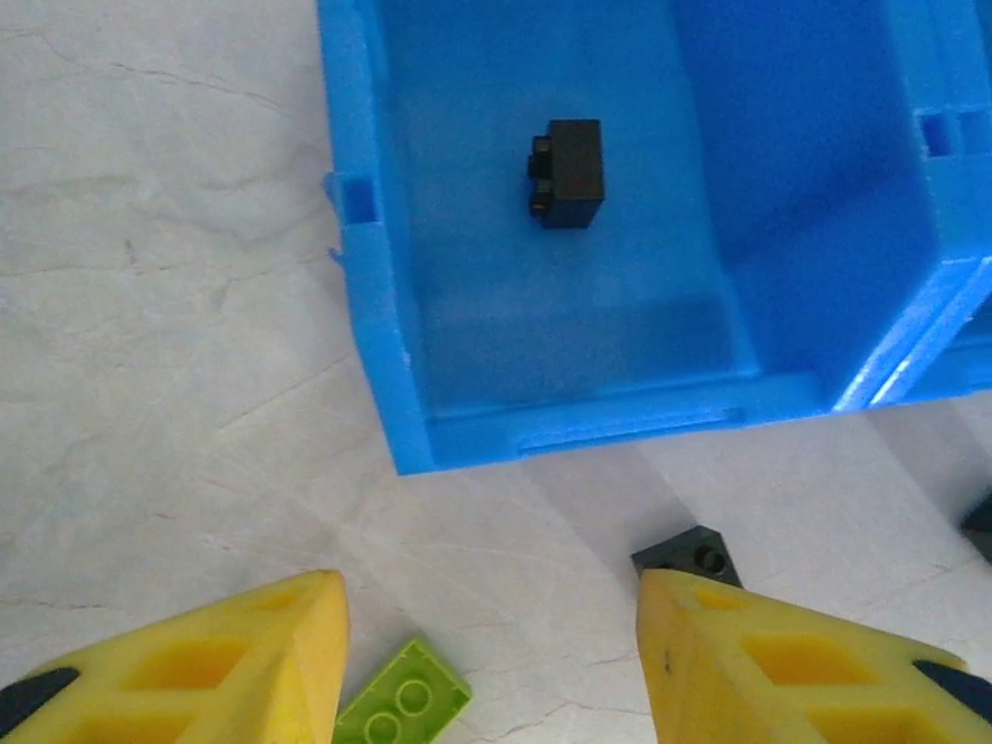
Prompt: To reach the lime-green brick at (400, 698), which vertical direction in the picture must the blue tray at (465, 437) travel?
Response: down

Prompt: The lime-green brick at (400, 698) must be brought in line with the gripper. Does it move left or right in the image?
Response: right

